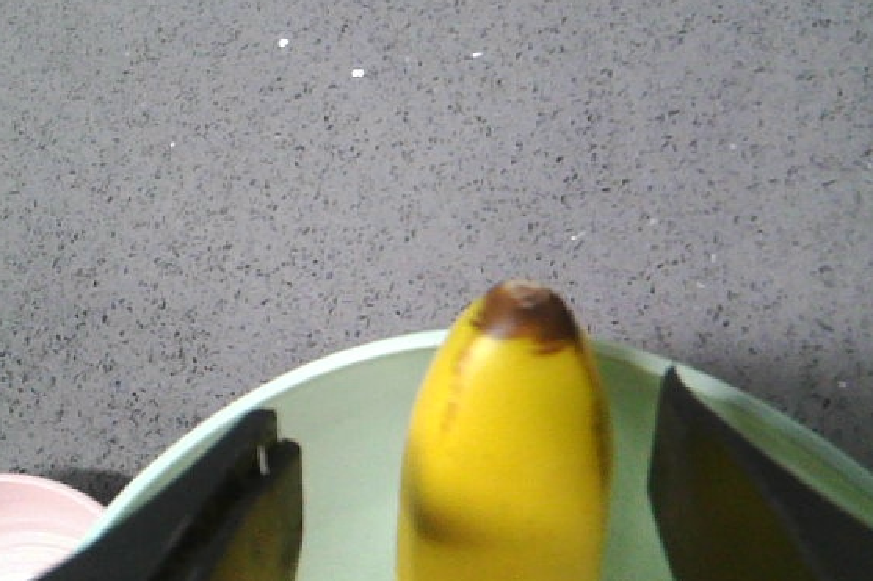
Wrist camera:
Is the pink plate at x=24, y=523 leftward or rightward of the gripper?
left
The gripper needs to line up with the green bowl at x=344, y=403; what side-to-side move does that take in centimeters?
2.8 cm to the left
The pink plate at x=24, y=523: does the gripper go up or down in its camera picture to point straight at it?
down
What's the approach distance from the fingertips to the pink plate at x=24, y=523 in centimeters?
11.7 cm
